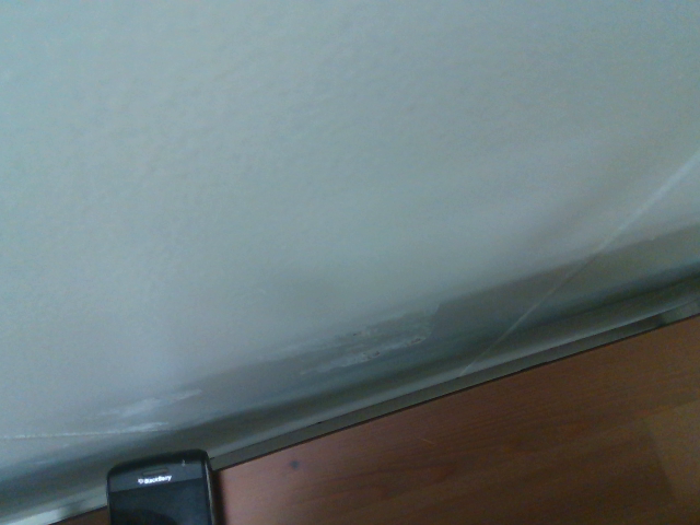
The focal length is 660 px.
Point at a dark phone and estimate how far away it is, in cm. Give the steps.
Position in the image: (160, 491)
Edge pixels: (107, 493), (211, 486)
Size in the image = sqrt((211 - 107)**2 + (493 - 486)**2) = 104 px
Real size ~ 5.7 cm
Depth = focal length * real size / size in the image = 660 * 5.7 / 104 = 36.2 cm
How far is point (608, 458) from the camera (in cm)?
36.9
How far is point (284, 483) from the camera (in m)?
0.376
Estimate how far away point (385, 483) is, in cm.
37.3
